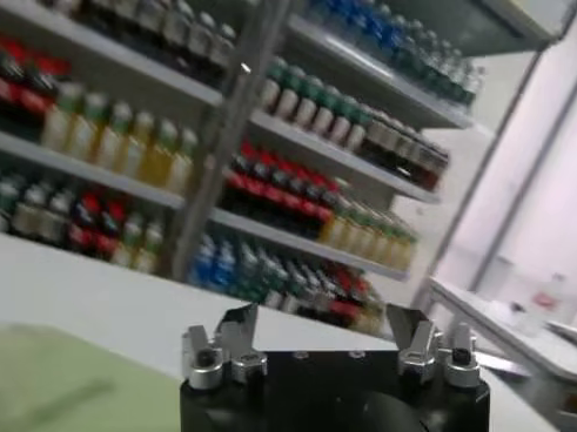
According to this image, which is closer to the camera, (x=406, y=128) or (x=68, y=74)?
(x=68, y=74)

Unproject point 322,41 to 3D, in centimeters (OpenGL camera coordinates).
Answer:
(11.9, 60.4, -134.8)

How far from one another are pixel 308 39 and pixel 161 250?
89.0 centimetres

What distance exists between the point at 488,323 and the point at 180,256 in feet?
3.27

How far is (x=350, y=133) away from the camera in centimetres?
146.2

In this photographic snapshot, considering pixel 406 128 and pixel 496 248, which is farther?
pixel 496 248

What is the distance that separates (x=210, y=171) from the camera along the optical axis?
1191mm

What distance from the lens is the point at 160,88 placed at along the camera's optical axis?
1.47 m

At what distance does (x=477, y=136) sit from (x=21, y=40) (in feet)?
5.60

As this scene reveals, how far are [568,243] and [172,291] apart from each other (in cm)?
310.9

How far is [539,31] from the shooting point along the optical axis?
1.40 metres

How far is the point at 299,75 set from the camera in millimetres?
1363

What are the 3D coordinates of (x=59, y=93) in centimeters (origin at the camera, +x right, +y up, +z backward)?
(-66.4, 35.5, -113.6)

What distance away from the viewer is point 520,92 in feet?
4.80

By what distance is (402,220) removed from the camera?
67.50 inches

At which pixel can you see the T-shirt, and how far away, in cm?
(28, 377), 26.9 cm

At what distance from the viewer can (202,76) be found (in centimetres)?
127.4

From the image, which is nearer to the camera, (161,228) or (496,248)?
(161,228)
